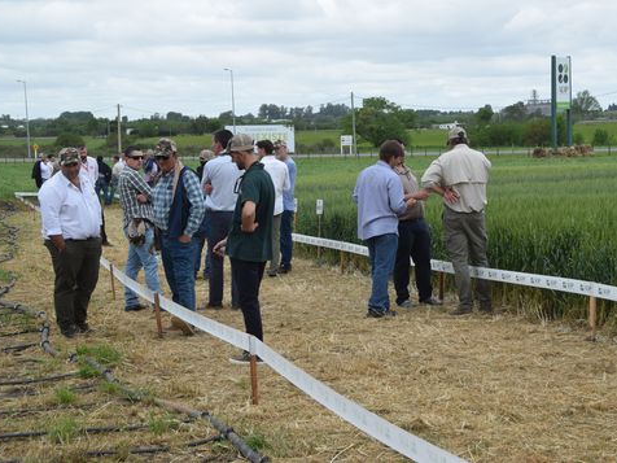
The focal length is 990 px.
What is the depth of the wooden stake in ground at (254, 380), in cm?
671.5
